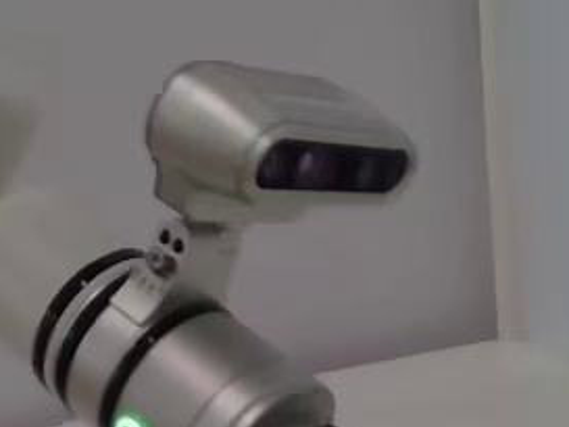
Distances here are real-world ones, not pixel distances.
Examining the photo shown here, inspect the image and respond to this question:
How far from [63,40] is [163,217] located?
12.6cm

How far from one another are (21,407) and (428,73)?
33.5 cm

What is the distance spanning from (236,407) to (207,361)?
2.0 centimetres

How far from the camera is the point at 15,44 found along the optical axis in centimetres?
73.0

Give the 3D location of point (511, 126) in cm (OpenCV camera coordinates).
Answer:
(14.5, -5.6, 82.0)

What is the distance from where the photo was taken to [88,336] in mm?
385

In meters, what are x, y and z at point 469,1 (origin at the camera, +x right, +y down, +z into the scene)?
(0.120, -0.139, 0.830)

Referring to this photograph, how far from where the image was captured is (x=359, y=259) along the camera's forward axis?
833mm

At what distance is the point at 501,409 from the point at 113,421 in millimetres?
401

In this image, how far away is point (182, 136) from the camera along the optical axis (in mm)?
375

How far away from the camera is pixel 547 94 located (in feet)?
2.574

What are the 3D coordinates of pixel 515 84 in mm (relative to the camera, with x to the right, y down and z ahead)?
(146, -82, 812)

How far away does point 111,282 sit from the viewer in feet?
1.295

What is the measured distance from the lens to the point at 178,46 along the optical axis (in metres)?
0.766

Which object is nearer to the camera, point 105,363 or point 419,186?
point 105,363

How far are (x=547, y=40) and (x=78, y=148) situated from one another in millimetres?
291

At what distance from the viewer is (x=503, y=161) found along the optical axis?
0.836 metres

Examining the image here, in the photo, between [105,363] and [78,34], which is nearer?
[105,363]

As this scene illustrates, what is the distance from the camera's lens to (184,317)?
15.27 inches

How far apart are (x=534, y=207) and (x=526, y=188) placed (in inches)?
0.52

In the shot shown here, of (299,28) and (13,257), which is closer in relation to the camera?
(13,257)
